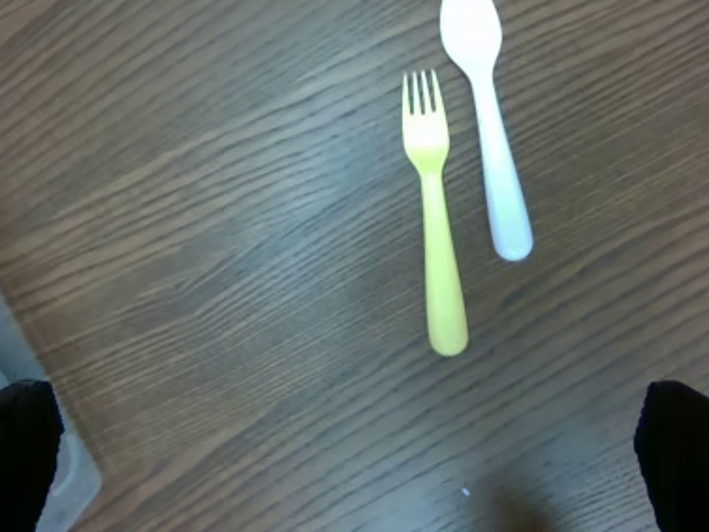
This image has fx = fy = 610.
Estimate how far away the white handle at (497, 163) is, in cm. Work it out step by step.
Actual size: about 10.4 cm
Edge pixels: (480, 79), (517, 260)
Size in the image = sqrt((517 - 480)^2 + (260 - 79)^2) = 185 px
Distance from the camera = focal length * actual size / size in the image = 610 * 10.4 / 185 = 34.3 cm
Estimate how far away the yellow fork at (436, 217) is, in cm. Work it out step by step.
Actual size: about 16.3 cm
Edge pixels: (417, 72), (454, 353)
Size in the image = sqrt((454 - 417)^2 + (353 - 72)^2) = 283 px
Distance from the camera = focal length * actual size / size in the image = 610 * 16.3 / 283 = 35.1 cm
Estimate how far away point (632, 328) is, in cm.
34.3
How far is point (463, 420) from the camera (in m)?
0.35
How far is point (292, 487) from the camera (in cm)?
36.2
